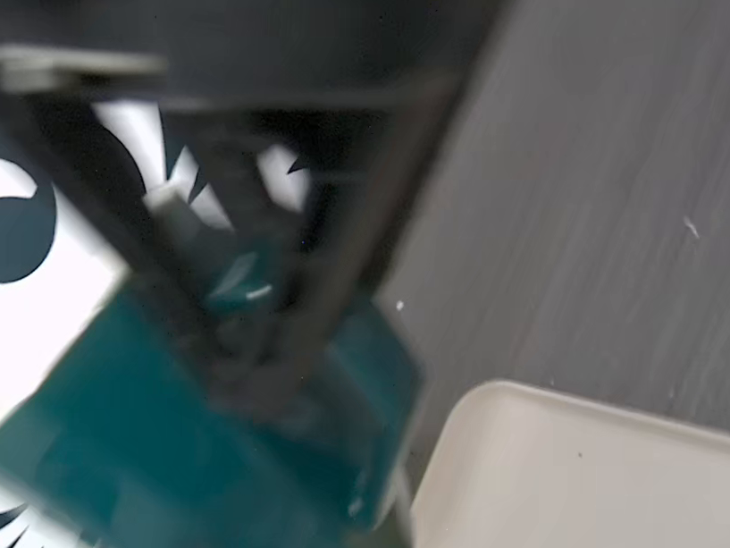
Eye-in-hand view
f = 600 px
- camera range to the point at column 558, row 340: 40.5 cm
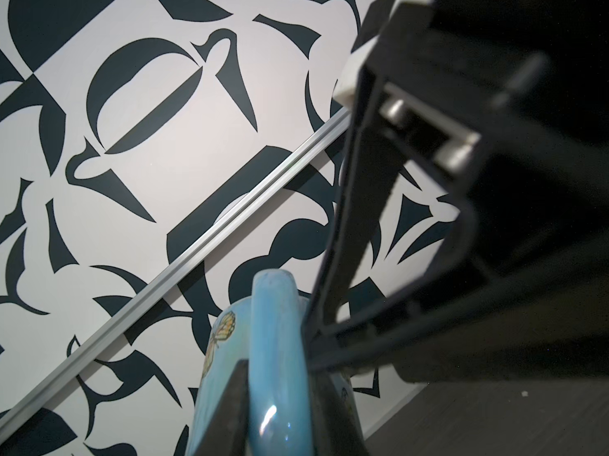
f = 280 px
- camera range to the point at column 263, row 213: 48.8 cm
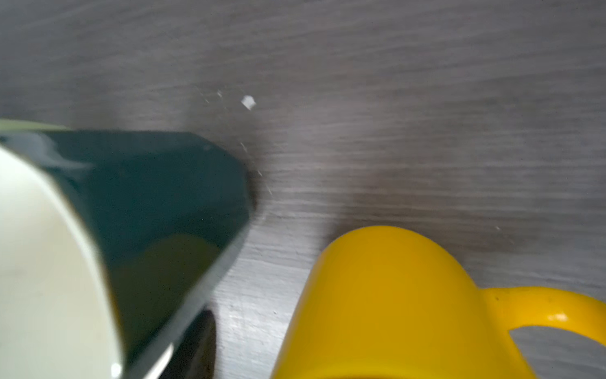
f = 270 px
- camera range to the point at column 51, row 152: 6.1 cm
